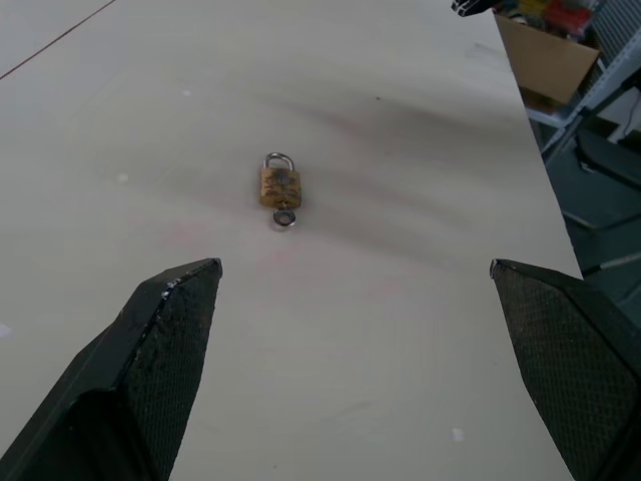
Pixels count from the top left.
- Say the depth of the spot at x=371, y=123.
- 27.3cm
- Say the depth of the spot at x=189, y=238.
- 17.6cm
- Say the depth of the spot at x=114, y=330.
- 6.1cm
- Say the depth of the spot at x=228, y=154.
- 21.7cm
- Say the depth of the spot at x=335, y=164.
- 23.3cm
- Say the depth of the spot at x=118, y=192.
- 18.2cm
